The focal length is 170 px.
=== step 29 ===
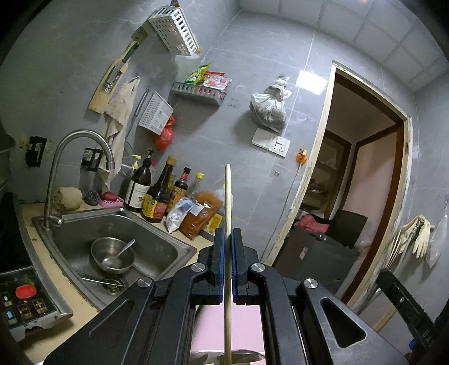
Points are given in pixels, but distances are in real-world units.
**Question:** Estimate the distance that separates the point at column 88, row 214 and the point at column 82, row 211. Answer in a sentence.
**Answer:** It comes to 0.027 m.

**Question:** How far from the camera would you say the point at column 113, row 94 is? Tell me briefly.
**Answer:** Close to 0.428 m.

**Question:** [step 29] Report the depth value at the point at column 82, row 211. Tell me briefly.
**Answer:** About 0.407 m from the camera.

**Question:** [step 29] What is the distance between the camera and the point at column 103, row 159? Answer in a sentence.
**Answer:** The depth is 0.482 m.

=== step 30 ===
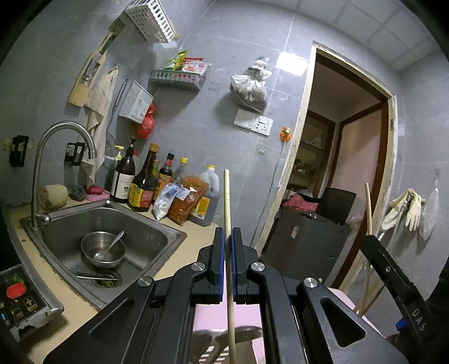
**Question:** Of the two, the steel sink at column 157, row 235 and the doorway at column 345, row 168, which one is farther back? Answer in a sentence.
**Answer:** The doorway, it's more distant.

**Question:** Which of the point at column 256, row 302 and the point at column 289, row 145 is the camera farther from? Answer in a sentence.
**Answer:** The farther one is the point at column 289, row 145.

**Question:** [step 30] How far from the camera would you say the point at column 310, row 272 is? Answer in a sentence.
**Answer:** It's 1.152 m away.

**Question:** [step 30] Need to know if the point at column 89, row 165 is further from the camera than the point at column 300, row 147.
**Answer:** No

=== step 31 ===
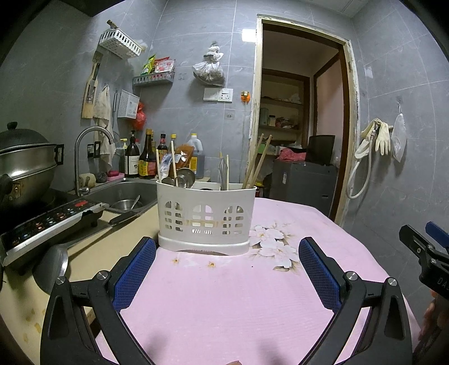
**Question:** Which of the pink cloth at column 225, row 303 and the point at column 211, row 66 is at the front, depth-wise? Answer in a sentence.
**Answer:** It looks like the pink cloth at column 225, row 303 is nearer.

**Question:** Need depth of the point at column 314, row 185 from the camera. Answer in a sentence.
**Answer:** The point at column 314, row 185 sits about 1.340 m away.

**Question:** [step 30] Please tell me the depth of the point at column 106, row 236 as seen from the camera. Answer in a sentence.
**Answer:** It's about 0.499 m away.

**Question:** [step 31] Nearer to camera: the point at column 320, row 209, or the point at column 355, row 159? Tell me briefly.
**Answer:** Going with the point at column 355, row 159.

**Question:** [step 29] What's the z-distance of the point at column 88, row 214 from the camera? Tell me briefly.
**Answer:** Maybe 0.424 m.

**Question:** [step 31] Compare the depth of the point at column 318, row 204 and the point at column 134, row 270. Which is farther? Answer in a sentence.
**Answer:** That's the point at column 318, row 204.

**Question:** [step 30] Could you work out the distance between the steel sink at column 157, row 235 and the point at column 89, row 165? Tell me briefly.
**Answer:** About 0.343 m.

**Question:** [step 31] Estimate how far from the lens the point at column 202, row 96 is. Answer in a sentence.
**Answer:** That's 0.917 m.

